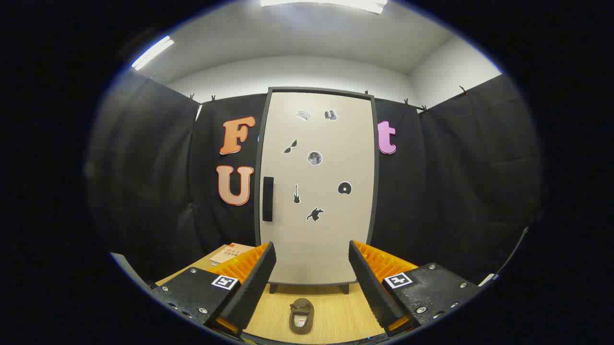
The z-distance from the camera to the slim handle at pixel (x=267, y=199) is 17.9 inches.
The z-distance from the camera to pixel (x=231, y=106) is 40.1 inches.
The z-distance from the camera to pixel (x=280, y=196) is 18.5 inches.
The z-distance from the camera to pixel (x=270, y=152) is 18.8 inches.
